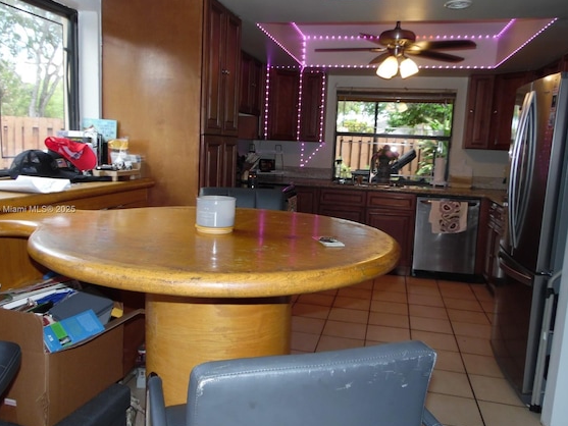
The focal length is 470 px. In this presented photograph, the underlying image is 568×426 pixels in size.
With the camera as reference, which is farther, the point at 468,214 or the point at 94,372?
the point at 468,214

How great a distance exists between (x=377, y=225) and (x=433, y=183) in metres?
0.96

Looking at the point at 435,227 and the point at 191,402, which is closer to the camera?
the point at 191,402

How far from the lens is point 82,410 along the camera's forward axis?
5.60 feet

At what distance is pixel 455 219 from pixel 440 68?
153 cm

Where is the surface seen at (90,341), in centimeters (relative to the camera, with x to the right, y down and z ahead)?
(-77, 51, 184)

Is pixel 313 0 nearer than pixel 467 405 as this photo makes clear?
No

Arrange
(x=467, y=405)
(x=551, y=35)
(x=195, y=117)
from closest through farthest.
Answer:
(x=467, y=405)
(x=195, y=117)
(x=551, y=35)

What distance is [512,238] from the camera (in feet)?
8.51

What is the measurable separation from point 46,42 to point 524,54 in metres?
3.71

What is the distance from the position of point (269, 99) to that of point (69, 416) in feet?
13.5

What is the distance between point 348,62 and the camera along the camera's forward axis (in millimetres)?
4881

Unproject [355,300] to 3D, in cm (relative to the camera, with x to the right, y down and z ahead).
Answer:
(58, 71, 383)

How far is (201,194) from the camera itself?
2535mm

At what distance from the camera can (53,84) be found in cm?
278

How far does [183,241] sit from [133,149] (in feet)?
6.04

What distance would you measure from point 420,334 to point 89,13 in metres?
3.00

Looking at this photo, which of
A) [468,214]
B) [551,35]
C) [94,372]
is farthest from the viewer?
[468,214]

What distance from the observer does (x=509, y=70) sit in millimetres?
4718

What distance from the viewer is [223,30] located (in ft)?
10.1

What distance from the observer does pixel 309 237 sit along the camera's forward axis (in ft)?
4.79

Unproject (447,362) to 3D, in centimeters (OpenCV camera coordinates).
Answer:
(97, 89, 282)

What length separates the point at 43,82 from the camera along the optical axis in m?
2.69
